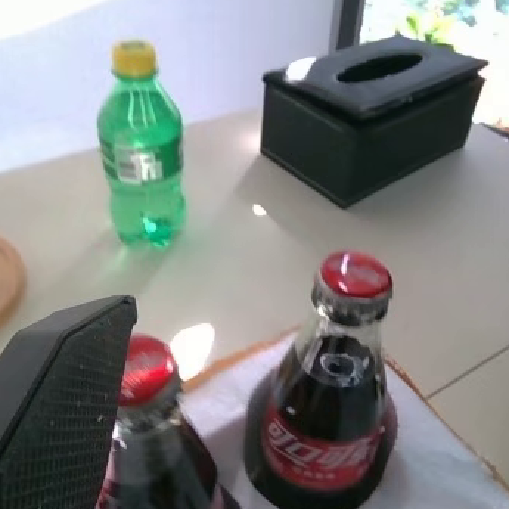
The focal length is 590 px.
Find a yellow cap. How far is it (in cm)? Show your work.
Pixel: (134, 59)
Edges: (112, 59), (155, 59)
Size in pixels = 155 − 112 = 43 px
Real size ≈ 3.2 cm
Distance = focal length × real size / size in pixels = 590 × 3.2 / 43 = 43.9 cm
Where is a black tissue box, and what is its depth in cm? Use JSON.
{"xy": [372, 115], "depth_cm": 53.1}
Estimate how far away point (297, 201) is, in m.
0.591
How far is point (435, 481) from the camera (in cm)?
25.6
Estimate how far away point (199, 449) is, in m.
0.214
